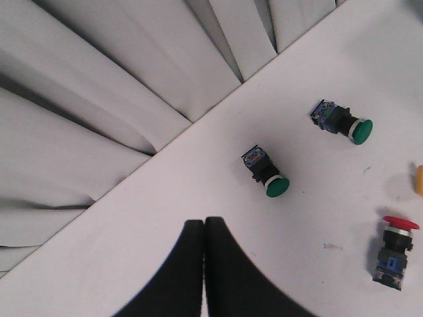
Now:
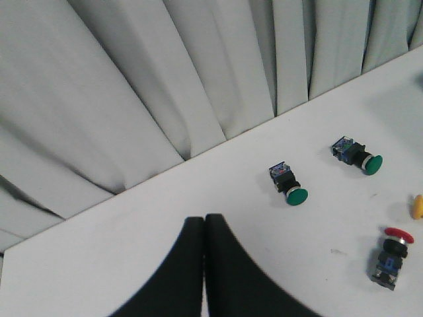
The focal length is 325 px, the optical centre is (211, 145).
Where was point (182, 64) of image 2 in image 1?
[95, 68]
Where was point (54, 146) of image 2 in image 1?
out of view
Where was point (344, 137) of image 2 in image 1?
[323, 101]
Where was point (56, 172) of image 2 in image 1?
[1, 213]
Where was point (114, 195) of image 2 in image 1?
[84, 209]
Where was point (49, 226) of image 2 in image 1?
[24, 256]
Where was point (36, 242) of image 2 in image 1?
[15, 276]
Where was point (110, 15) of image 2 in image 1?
out of view
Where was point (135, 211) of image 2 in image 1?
[106, 229]
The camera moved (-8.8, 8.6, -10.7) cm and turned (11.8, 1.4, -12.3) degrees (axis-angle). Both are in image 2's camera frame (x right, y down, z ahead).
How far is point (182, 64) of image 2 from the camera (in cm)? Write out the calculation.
In image 1: (95, 68)
Lens distortion: small
With the camera's turn undone = (95, 68) rotated by (-11.8, -1.4, 12.3) degrees = (102, 113)
Shift in x = 102 - 182 = -80 px
Pixels from centre = 102 - 211 = -109 px
Depth = (focal length * move right - pixels from centre * move ahead) / shift = (325 * (-8.8) - (-109) * (-10.7)) / (-80) = (-2860 - 1166.3) / (-80) = -4026.3 / (-80) = 50.3 cm
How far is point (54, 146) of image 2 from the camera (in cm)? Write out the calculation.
In image 1: out of view, so can't triangulate
Depth by eye ~ 54.9 cm
